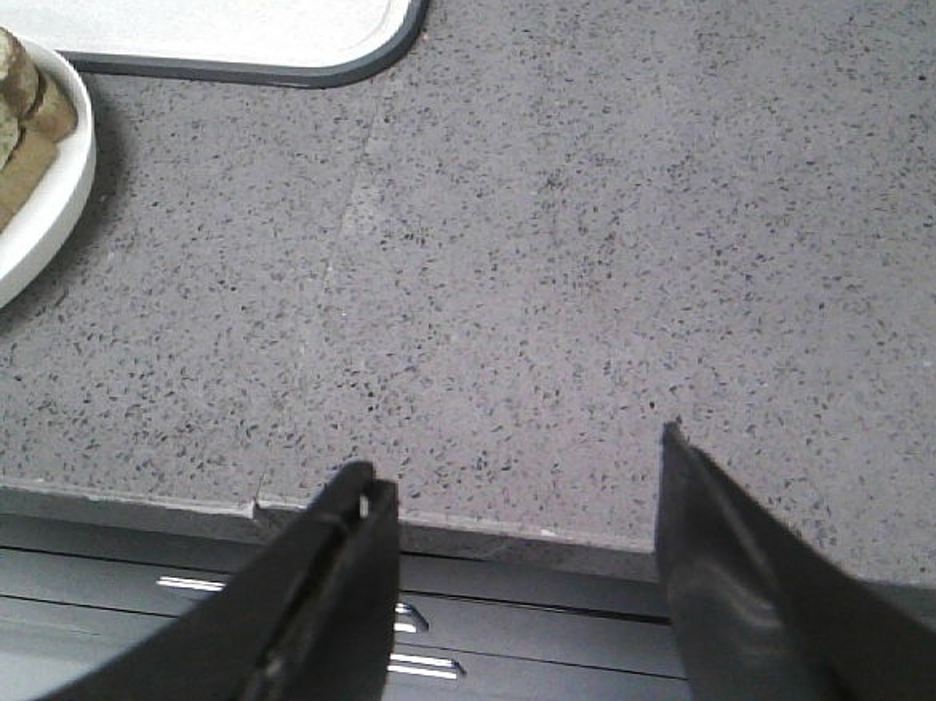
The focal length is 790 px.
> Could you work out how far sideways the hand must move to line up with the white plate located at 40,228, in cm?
18.2cm left
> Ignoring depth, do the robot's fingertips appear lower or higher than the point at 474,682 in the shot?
higher
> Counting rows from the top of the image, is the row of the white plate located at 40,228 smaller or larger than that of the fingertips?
smaller
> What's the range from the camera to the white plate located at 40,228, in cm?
30.3cm
